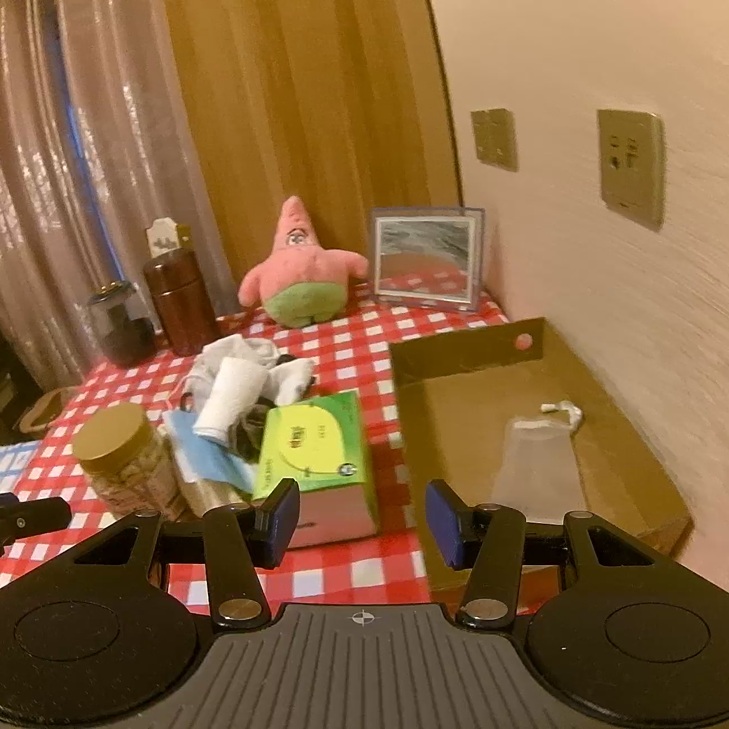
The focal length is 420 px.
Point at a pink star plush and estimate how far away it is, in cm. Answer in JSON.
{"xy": [302, 270], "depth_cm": 70.3}
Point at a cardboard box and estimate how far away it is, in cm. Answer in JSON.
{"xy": [622, 427], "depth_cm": 34.4}
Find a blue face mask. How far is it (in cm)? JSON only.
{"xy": [201, 455], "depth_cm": 40.1}
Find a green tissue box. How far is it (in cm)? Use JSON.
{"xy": [319, 455], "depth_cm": 35.7}
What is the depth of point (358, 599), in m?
0.322
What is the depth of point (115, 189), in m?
1.425
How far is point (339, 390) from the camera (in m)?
0.582
